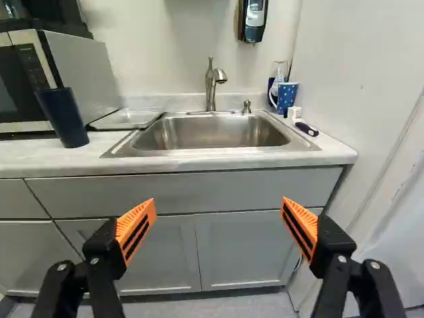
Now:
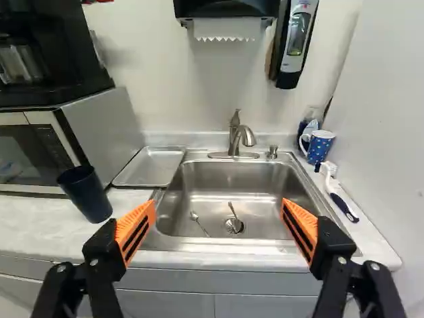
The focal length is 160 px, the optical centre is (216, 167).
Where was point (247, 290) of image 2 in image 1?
[226, 201]
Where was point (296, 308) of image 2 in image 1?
[275, 229]
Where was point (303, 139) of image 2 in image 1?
[272, 93]
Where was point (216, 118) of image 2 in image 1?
[193, 79]
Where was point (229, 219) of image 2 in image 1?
hidden
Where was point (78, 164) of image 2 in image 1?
[55, 87]
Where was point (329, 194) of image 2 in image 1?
[295, 125]
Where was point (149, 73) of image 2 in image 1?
[128, 33]
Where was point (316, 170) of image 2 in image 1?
[285, 116]
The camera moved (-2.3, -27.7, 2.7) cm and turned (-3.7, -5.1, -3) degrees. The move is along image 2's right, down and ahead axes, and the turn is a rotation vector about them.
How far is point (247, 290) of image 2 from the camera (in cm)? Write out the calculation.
Match in image 1: (226, 201)
Lens distortion: small
With the camera's turn undone = (226, 201) rotated by (3.7, 5.1, 3) degrees = (239, 191)
Shift in y = 191 − 290 = -99 px
Pixels from centre = 191 − 167 = 24 px
Depth = (focal length × move down − pixels from centre × move ahead) ÷ shift = (160 × (-27.7) − 24 × 2.7) ÷ (-99) = (-4432 − 64.8) ÷ (-99) = -4496.8 ÷ (-99) = 45.4 cm
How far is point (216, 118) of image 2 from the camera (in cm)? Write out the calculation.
Match in image 1: (193, 79)
Lens distortion: small
With the camera's turn undone = (193, 79) rotated by (3.7, 5.1, 3) degrees = (212, 65)
Shift in y = 65 − 118 = -53 px
Pixels from centre = 65 − 167 = -102 px
Depth = (focal length × move down − pixels from centre × move ahead) ÷ shift = (160 × (-27.7) − (-102) × 2.7) ÷ (-53) = (-4432 − (-275.4)) ÷ (-53) = -4156.6 ÷ (-53) = 78.4 cm
